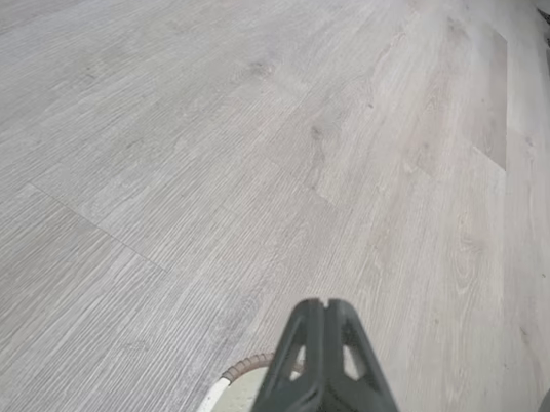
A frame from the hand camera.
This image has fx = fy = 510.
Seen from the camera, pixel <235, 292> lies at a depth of 0.653 meters.
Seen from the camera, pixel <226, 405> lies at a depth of 0.426 meters.
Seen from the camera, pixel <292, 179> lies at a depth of 0.856 meters.
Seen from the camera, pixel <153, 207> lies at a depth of 0.681 meters.
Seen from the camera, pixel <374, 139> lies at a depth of 1.081 meters.
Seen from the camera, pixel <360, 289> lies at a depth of 0.768 meters.
